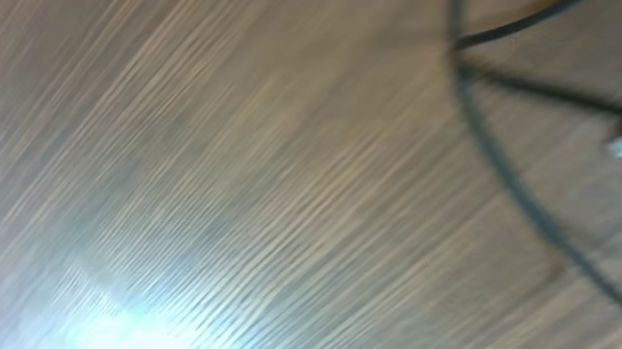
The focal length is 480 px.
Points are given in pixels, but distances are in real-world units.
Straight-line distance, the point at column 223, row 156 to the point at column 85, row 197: 8.6 cm.
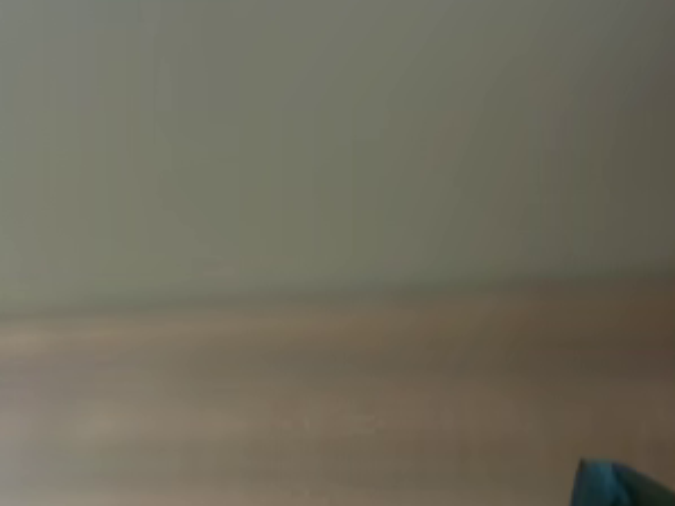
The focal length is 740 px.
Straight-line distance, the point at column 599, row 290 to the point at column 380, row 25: 31.6 cm.
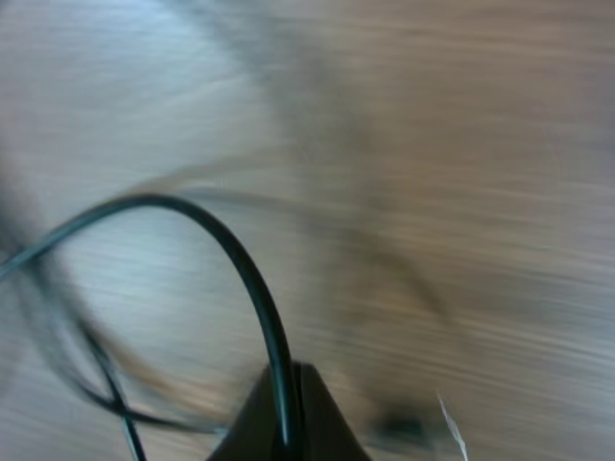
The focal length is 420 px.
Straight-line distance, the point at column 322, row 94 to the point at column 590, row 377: 8.9 cm.
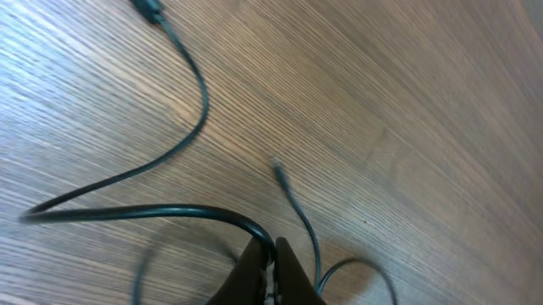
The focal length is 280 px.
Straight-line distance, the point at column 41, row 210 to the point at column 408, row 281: 31.0 cm.
